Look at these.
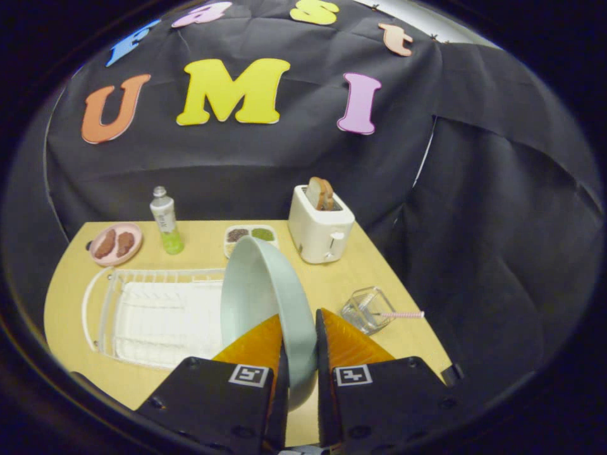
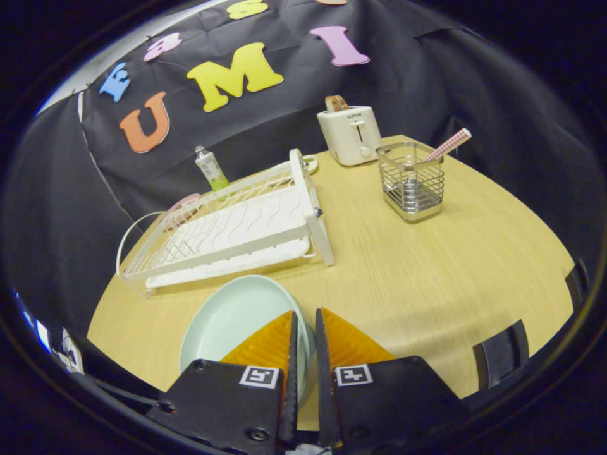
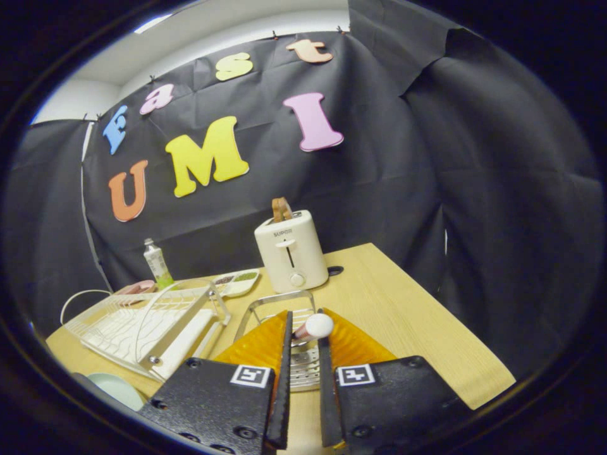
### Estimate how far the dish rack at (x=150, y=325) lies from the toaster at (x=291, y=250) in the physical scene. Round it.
15 inches

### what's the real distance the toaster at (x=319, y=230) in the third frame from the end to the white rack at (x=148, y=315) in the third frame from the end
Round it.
19 inches

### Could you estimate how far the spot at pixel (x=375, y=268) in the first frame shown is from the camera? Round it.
24 inches

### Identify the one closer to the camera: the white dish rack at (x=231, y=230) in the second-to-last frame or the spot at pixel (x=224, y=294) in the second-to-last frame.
the spot at pixel (x=224, y=294) in the second-to-last frame

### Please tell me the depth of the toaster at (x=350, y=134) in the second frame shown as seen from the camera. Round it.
17 inches

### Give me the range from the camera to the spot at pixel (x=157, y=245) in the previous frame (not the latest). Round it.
20 inches

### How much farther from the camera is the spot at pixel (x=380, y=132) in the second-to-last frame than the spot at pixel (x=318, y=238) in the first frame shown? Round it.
7 inches

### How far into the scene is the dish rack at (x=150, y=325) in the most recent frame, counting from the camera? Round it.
11 inches

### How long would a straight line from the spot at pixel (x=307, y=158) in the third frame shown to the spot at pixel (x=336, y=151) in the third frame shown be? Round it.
4 inches

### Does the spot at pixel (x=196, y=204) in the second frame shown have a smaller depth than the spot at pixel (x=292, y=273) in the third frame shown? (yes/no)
no

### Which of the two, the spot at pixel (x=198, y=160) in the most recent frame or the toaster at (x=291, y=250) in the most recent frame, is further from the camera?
the spot at pixel (x=198, y=160) in the most recent frame

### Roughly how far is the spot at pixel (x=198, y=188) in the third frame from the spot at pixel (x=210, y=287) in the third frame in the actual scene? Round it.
22 inches

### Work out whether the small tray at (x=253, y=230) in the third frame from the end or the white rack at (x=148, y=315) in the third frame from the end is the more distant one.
the small tray

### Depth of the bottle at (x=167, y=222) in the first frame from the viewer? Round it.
18 inches

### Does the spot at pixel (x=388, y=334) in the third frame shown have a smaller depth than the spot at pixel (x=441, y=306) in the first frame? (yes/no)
yes

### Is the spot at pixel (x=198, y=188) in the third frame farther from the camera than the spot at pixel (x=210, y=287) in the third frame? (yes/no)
yes

